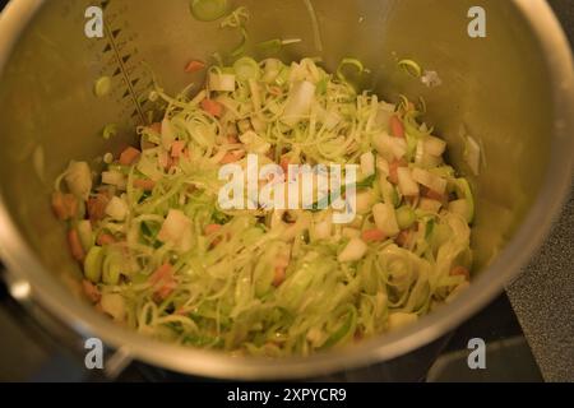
<question>Judging by the image, how wide do you think the diced carrot at 163,282 is?</question>
<answer>1.3 centimeters</answer>
<question>So how far away from us is the diced carrot at 163,282 in this picture?</question>
<answer>44.9 centimeters</answer>
